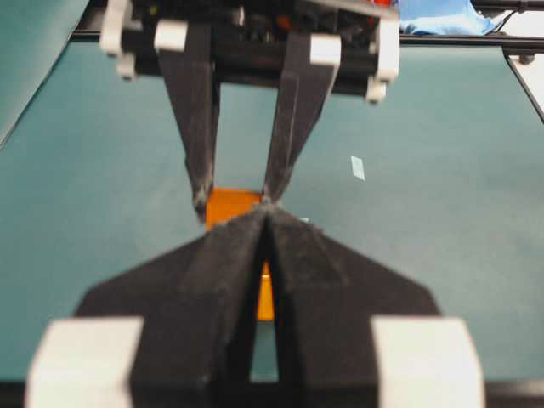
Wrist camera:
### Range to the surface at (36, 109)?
68.9 centimeters from the camera.

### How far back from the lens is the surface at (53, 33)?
Roughly 81.2 centimeters from the viewpoint.

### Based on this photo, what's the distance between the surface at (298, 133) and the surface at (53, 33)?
Estimated: 71.1 centimeters.

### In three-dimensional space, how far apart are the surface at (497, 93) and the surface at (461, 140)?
Roughly 14.5 centimeters in a straight line.

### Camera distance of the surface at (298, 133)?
Somewhere near 22.4 centimeters.

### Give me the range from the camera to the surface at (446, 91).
It's about 72.0 centimeters away.

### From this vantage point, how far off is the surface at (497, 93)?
It's 71.4 centimeters away.

